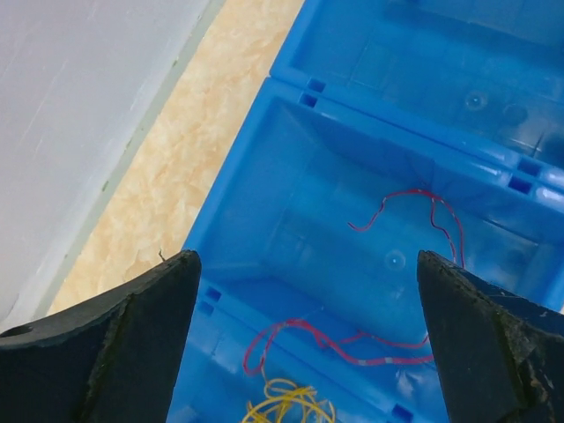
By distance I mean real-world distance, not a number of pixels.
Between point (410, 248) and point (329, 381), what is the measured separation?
0.143m

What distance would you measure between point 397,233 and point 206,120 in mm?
229

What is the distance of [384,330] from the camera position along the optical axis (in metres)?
0.316

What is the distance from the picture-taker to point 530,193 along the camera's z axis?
7.69 inches

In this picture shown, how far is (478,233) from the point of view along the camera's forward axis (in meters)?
0.299

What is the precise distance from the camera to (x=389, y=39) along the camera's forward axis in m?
0.344

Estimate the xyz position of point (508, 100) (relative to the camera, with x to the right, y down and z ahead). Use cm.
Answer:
(18.8, -9.3, 30.3)

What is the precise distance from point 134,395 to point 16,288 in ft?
1.455

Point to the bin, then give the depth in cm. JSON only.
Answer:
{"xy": [235, 202], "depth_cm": 27.9}

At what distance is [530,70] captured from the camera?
0.980ft

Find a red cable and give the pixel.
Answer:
[323, 336]

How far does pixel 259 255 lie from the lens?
348 mm

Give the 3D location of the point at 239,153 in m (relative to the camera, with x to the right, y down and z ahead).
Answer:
(-0.029, -0.039, 0.261)

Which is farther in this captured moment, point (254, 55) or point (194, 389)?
point (254, 55)

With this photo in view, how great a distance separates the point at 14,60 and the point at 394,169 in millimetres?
323

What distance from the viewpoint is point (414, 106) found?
329 millimetres

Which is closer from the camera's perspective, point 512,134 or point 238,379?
point 512,134

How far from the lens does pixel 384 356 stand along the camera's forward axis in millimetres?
276

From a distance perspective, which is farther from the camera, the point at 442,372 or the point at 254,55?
the point at 254,55
